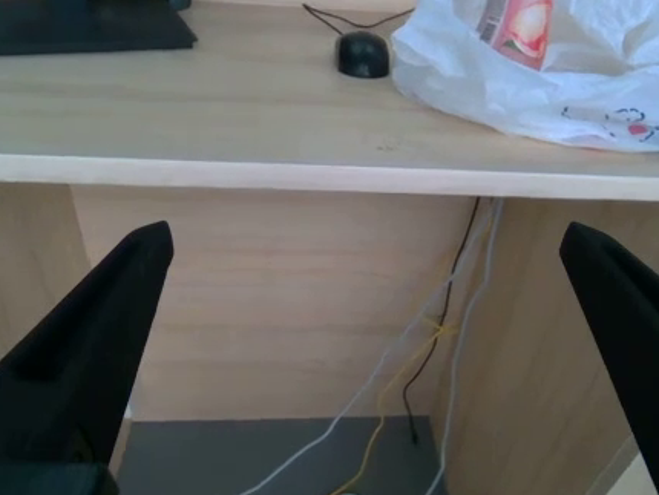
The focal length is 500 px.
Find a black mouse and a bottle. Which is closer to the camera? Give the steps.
Black mouse: pixel (362, 48), depth ≈ 48.7 cm
Bottle: pixel (515, 19), depth ≈ 42.3 cm
Comparison: 42.3 < 48.7
Closer: bottle
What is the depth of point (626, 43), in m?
0.465
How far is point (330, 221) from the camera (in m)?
0.908
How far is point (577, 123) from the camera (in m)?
0.369
